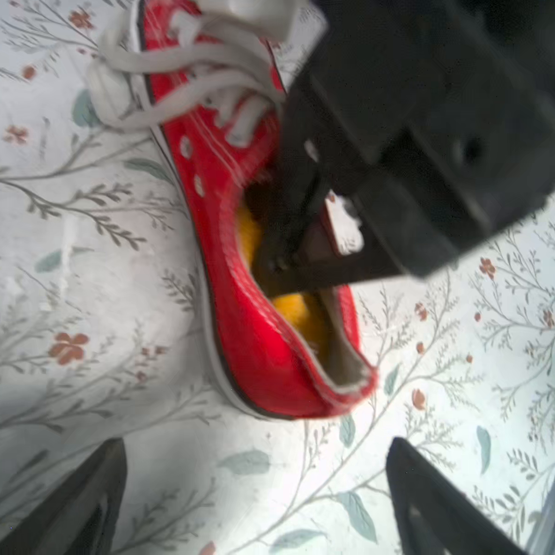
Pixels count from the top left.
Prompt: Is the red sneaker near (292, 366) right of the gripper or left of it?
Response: right

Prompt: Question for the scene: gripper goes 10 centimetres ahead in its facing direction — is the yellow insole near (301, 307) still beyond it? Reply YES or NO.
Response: NO

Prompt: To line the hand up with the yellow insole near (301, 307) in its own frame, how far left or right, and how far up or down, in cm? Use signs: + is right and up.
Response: (+2.0, +2.0)

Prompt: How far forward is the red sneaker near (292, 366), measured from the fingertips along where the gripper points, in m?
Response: 0.019

